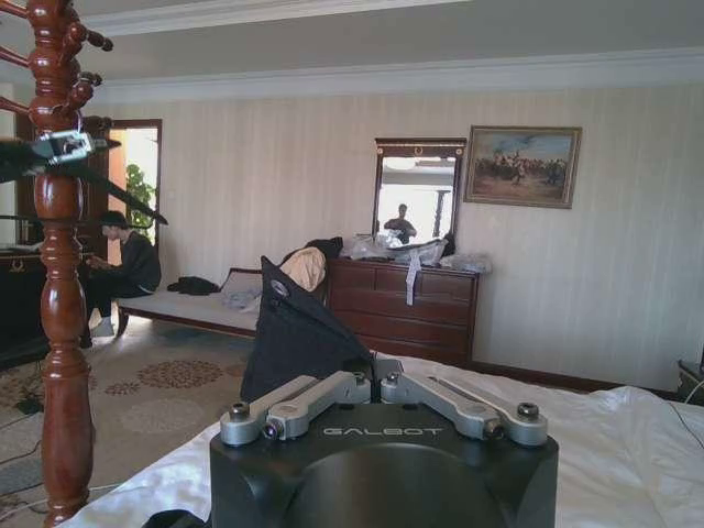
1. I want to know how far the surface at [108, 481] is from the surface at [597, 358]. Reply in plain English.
I get 10.9 feet.
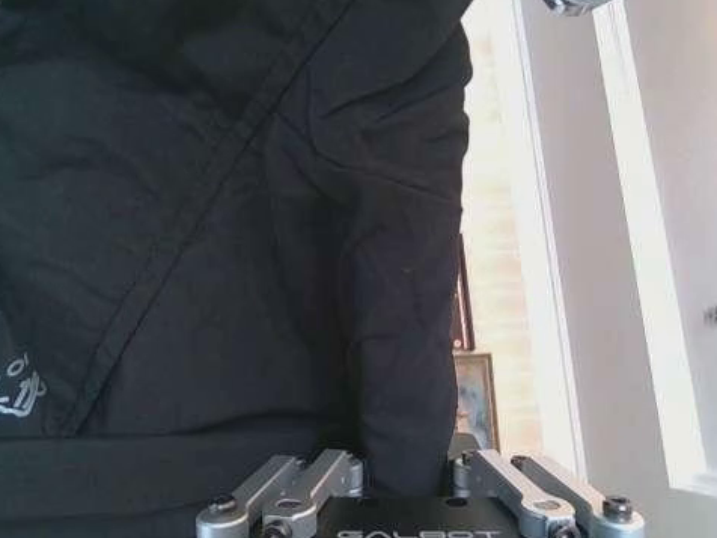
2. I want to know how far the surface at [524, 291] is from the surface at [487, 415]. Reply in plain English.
I get 2.8 feet.
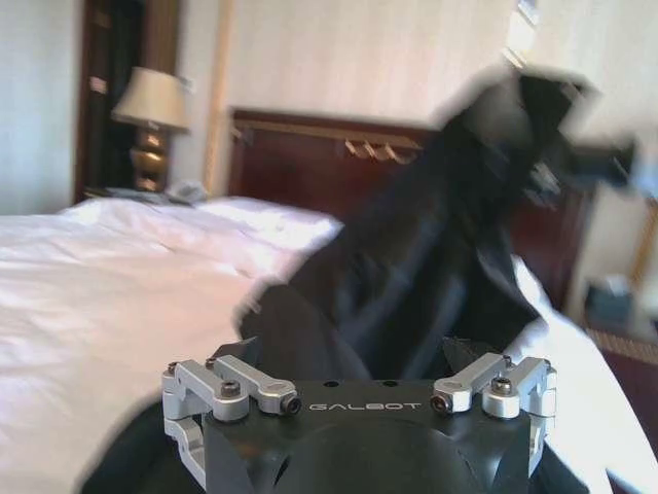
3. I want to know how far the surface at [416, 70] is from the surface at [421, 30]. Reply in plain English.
I get 0.6 feet.
